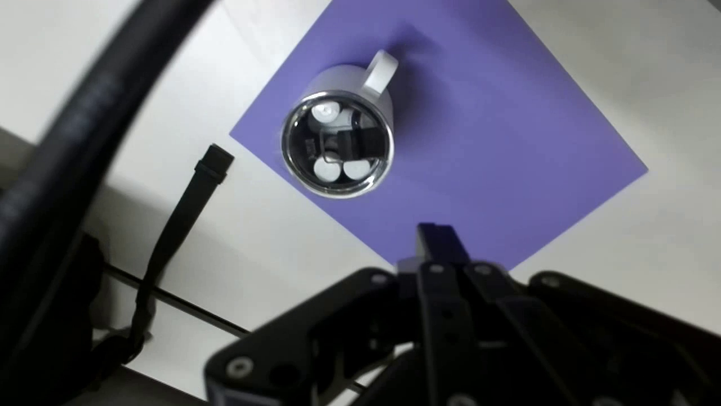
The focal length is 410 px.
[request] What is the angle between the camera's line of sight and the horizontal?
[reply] 61°.
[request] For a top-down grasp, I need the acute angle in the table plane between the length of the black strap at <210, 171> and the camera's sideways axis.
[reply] 56°.
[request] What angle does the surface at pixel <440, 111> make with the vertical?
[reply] 90°.
